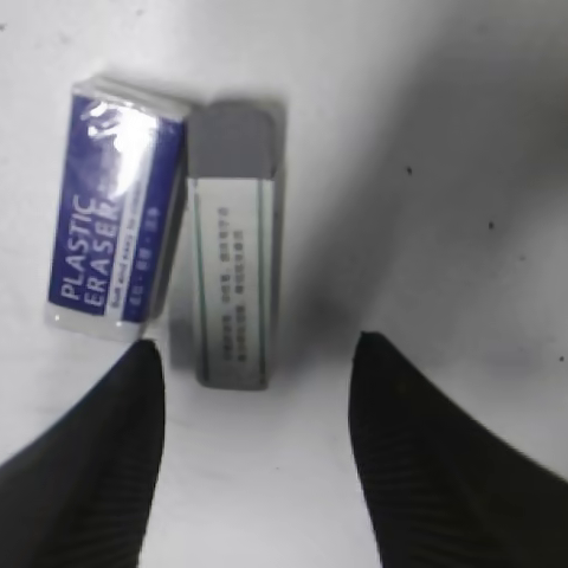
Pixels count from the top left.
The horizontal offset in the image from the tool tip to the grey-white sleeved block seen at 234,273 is 0.4 cm left.
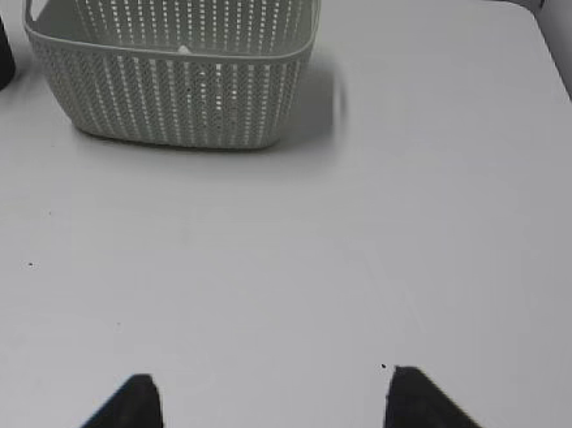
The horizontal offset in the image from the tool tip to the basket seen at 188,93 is 5.4 cm left.
